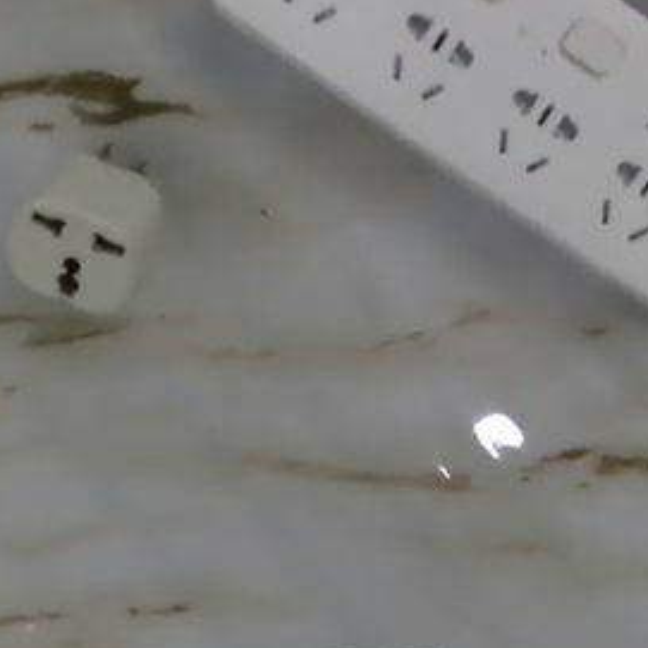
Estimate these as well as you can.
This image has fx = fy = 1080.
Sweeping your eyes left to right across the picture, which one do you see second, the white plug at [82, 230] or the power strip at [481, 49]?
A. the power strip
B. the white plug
A
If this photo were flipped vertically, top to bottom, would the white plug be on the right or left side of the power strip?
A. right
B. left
B
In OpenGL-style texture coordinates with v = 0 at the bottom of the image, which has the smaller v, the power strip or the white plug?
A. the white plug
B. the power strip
A
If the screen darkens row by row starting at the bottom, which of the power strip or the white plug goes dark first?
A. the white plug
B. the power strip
A
